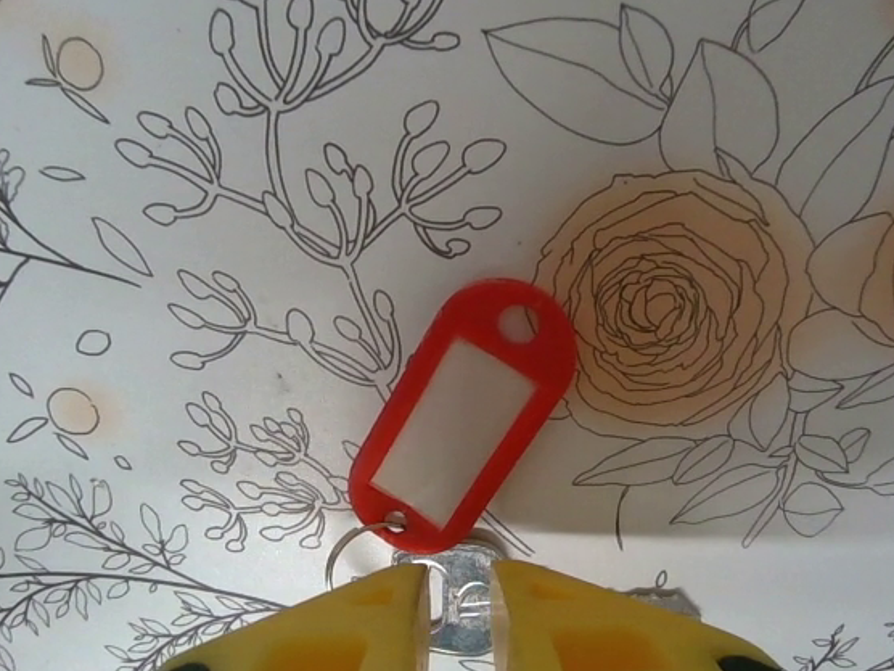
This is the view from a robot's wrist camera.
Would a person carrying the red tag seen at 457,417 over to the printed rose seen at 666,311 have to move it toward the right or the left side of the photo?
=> right
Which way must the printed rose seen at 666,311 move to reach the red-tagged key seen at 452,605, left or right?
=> left
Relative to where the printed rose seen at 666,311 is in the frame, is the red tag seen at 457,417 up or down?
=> down
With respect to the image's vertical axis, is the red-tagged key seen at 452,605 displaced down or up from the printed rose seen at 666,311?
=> down
